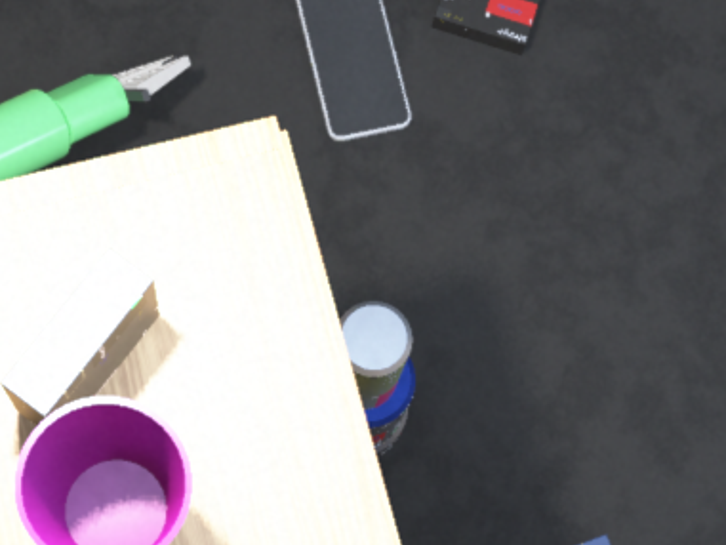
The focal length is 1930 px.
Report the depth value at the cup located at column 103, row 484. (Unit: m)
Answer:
Close to 0.94 m.
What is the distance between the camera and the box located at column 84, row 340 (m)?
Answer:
Depth: 0.89 m.
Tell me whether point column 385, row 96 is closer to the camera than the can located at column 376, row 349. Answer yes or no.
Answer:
No
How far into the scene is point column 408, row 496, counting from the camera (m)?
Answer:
1.57 m.
